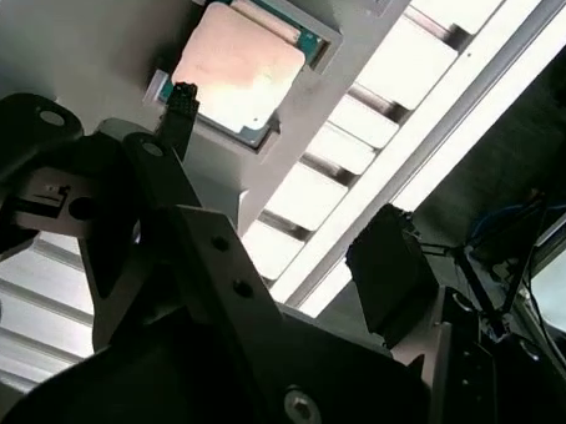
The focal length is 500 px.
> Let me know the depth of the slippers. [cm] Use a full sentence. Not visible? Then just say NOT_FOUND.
NOT_FOUND
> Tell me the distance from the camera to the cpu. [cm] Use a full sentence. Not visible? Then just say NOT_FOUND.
From the viewpoint of this photo, the cpu is 19.1 centimetres away.
